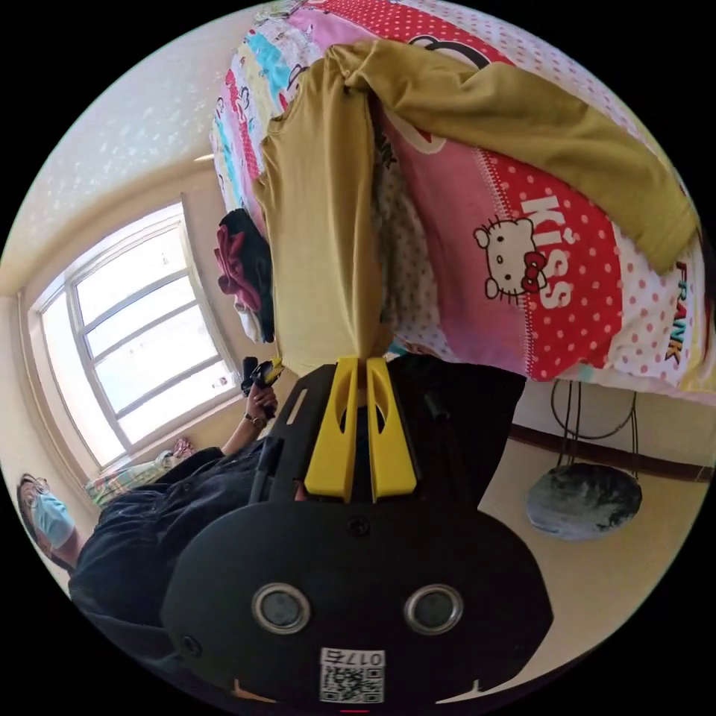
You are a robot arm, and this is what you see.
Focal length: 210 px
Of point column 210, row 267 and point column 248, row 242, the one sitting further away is point column 210, row 267.
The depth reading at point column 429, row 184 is 15.9 cm.
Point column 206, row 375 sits 135.4 cm from the camera.
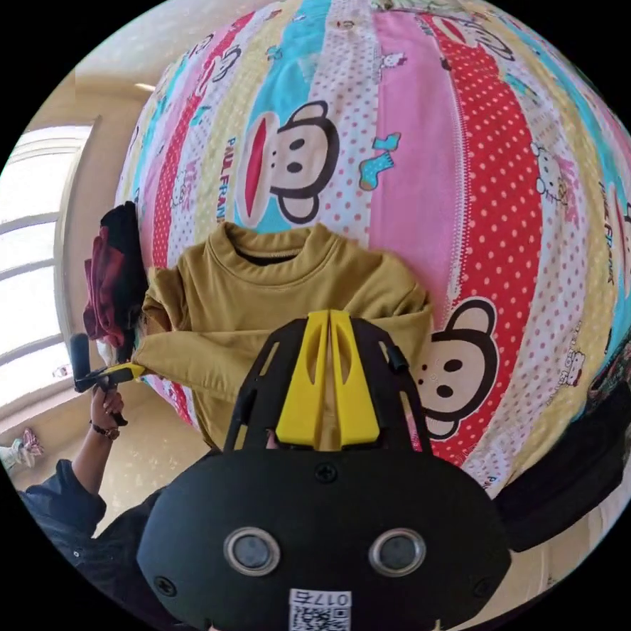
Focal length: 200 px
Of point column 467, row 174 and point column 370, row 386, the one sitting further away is point column 467, row 174.
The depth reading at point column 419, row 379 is 20.3 cm.
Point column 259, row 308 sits 26.0 cm from the camera.
